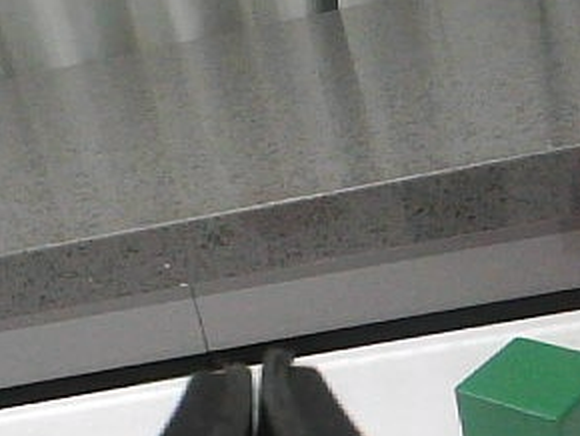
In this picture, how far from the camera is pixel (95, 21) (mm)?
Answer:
1166
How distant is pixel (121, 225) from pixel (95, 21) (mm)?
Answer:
668
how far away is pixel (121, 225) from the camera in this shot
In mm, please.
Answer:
558
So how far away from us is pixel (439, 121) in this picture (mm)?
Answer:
618
